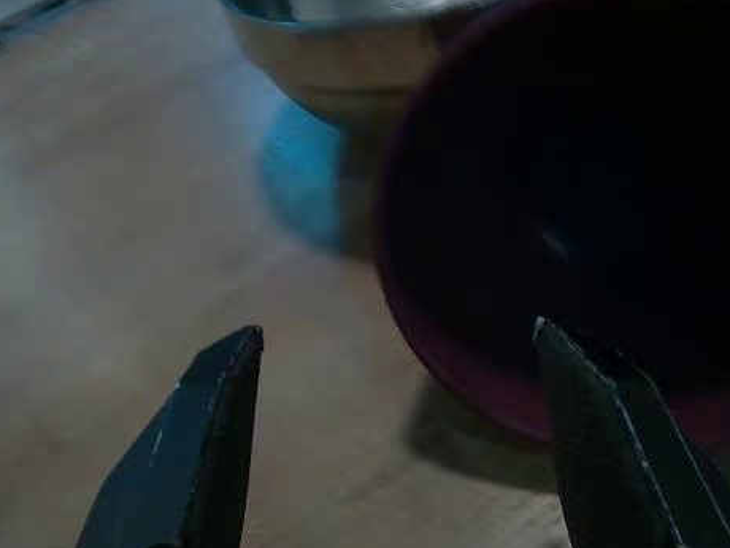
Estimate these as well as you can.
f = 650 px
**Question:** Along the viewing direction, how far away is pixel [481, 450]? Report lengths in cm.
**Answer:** 15 cm.

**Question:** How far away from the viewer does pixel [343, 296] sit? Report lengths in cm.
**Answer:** 19 cm.

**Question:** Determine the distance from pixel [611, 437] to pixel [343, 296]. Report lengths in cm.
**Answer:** 12 cm.

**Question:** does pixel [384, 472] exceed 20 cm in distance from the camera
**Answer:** Nope.

